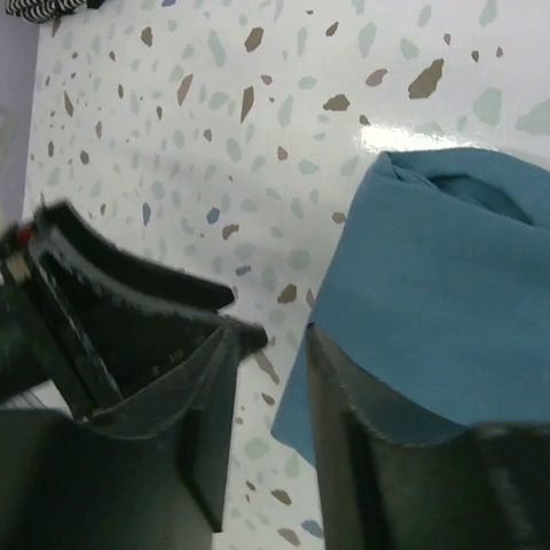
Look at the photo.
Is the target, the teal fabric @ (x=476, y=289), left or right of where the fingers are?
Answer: right
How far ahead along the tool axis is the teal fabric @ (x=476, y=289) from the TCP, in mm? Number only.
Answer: 65
